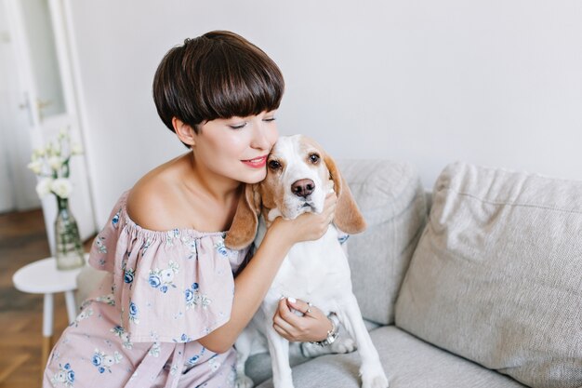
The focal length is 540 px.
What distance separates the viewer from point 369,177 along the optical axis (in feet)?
5.74

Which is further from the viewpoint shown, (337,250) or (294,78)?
(294,78)

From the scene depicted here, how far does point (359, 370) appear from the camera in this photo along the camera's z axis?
4.69 ft

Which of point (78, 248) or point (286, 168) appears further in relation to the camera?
point (78, 248)

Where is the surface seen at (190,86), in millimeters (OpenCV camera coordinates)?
(-226, -240, 1203)

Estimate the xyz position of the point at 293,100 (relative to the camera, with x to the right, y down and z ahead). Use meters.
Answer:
(0.01, -0.40, 2.26)

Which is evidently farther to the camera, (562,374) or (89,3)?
(89,3)

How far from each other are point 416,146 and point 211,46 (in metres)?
0.97

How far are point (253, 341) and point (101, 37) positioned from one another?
241 centimetres

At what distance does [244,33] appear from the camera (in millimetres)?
2373

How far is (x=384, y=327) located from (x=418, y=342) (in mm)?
166

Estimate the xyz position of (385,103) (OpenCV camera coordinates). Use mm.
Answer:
(348, -333, 1979)

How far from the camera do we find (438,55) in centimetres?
179

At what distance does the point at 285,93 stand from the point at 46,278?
1.32 meters

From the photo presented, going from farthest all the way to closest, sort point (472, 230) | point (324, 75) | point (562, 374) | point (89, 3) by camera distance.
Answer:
point (89, 3), point (324, 75), point (472, 230), point (562, 374)

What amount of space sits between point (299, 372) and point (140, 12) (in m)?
2.21

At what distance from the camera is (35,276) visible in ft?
7.82

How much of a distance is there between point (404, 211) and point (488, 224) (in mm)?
303

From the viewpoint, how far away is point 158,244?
1293 millimetres

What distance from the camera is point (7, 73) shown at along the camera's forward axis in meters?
5.03

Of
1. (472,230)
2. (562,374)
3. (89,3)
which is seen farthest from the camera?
(89,3)

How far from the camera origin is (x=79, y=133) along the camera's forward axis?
3896 millimetres

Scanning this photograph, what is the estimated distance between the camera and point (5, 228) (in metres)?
4.82
